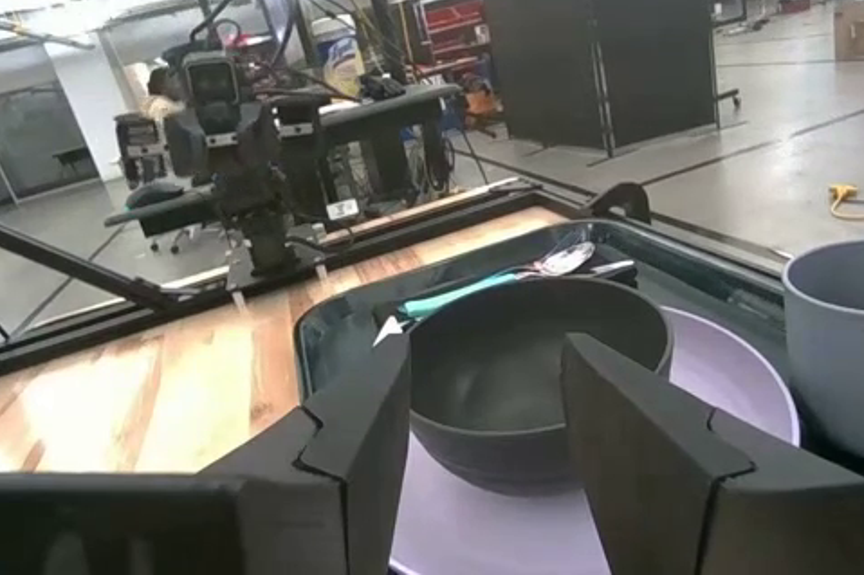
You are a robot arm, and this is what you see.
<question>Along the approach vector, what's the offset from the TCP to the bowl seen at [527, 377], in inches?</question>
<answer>8.6</answer>
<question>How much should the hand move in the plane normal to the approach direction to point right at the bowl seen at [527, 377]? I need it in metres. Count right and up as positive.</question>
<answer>0.051, -0.145</answer>
